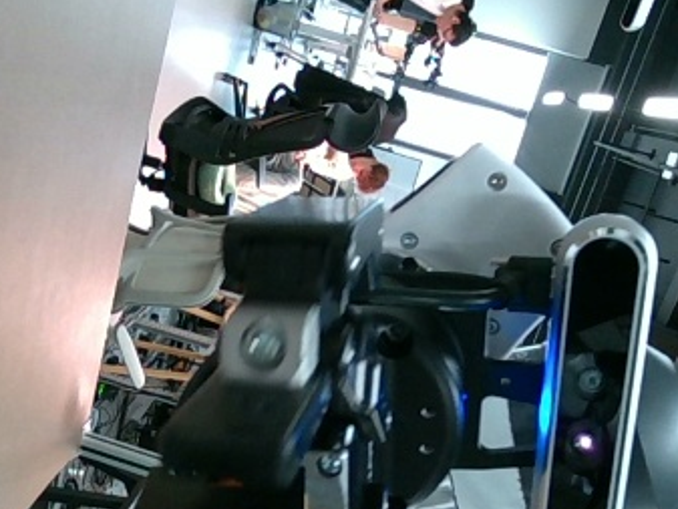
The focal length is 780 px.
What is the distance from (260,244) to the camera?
140 millimetres

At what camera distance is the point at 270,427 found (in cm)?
11.8

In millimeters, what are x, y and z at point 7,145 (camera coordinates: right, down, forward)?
(-403, -131, 939)

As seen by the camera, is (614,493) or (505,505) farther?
(505,505)

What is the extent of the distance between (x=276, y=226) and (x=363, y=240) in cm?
2.6

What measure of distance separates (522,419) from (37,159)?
0.897 metres

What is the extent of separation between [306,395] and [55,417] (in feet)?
4.485

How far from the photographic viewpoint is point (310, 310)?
13.3cm

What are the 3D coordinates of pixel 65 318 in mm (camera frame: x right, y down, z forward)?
(-464, 108, 1289)

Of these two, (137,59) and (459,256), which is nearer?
(459,256)

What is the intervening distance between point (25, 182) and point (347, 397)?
93.6 centimetres

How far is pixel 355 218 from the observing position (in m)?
0.152

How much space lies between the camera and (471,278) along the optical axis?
297 mm

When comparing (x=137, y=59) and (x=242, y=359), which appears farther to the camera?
(x=137, y=59)

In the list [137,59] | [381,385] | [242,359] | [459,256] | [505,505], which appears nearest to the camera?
[242,359]

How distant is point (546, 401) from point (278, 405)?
0.553ft

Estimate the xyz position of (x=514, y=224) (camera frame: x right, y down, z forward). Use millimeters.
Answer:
(66, -11, 308)

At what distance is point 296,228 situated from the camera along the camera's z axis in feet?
0.463

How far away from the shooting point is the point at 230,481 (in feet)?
0.418

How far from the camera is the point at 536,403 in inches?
11.11

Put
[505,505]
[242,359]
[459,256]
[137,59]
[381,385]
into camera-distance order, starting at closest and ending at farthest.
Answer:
[242,359]
[381,385]
[459,256]
[505,505]
[137,59]

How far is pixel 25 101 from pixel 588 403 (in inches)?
34.17

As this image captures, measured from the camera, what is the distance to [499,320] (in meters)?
0.288
